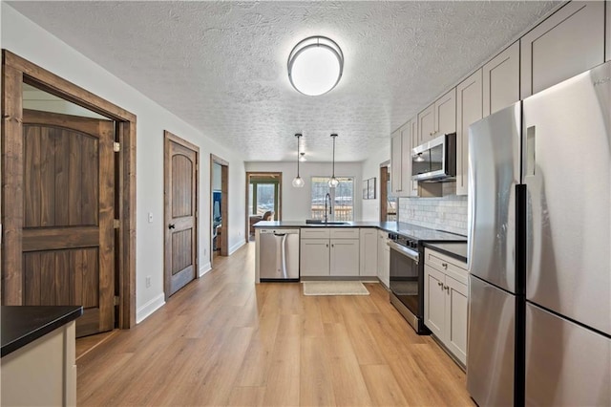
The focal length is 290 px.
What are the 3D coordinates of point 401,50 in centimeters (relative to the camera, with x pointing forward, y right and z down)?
(207, 69, -111)

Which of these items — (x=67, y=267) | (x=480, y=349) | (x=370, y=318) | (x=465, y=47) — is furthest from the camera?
(x=370, y=318)

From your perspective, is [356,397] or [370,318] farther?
[370,318]

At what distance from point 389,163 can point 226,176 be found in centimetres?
345

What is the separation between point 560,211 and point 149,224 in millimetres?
3432

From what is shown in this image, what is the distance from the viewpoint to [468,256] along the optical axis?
1.80m

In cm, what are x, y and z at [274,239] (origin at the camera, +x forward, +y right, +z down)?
(445, -48, 55)

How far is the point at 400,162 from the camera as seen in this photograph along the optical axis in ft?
13.8

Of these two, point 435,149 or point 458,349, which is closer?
point 458,349

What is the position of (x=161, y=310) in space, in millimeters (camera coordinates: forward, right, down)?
(3273, -1640, 1226)

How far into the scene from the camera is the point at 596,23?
56.2 inches

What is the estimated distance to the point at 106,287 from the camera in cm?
272

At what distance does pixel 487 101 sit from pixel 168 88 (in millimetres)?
2858

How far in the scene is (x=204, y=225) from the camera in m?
5.02

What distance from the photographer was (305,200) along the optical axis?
8.06 m

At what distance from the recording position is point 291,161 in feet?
25.9

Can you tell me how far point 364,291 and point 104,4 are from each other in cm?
386

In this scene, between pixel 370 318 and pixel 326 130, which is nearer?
pixel 370 318

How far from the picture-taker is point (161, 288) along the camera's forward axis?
346 cm

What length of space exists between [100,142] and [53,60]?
33.3 inches

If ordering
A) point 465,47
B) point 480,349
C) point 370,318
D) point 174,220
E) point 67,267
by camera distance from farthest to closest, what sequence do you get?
point 174,220, point 370,318, point 67,267, point 465,47, point 480,349

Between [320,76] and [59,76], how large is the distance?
183 cm

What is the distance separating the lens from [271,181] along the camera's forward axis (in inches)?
445
